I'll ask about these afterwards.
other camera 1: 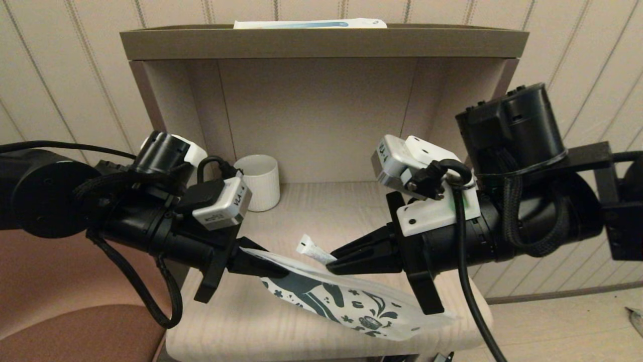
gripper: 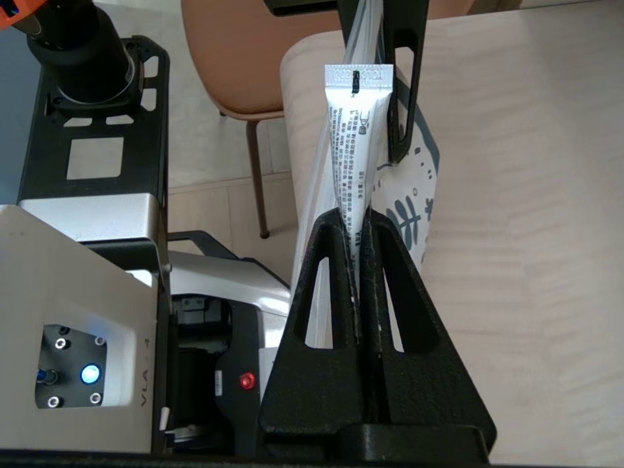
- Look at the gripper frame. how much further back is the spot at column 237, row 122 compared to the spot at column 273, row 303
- 47.9 centimetres
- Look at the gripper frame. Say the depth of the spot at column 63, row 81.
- 45.6 centimetres
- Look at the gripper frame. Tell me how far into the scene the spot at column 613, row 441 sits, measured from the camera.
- 22.1 centimetres
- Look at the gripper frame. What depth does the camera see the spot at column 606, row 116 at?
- 29.7 centimetres
